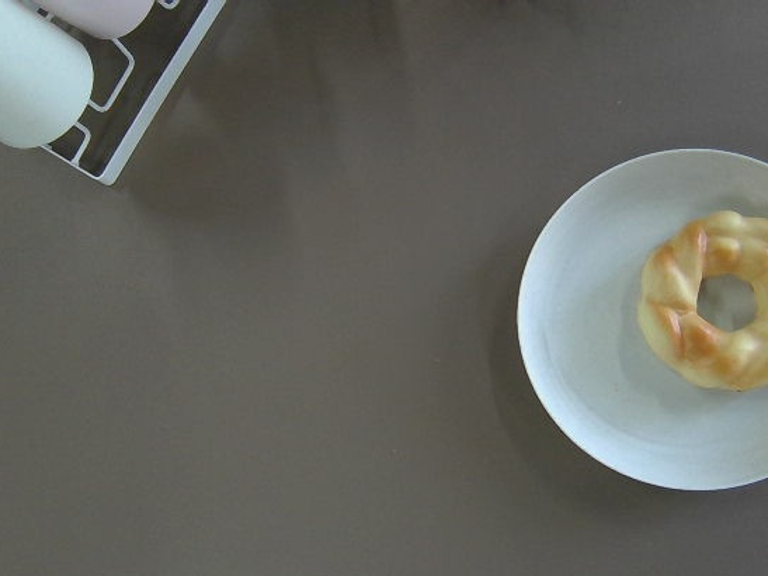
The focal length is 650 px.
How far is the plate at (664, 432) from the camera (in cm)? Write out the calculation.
True span ≈ 20.3 cm
Edge pixels: (692, 149), (692, 489)
Span in the image = 489 - 149 = 340 px
Depth = focal length × true span / span in the image = 650 × 20.3 / 340 = 38.8 cm
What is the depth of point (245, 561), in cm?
41.8
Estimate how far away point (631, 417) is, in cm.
39.9
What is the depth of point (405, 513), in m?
0.41
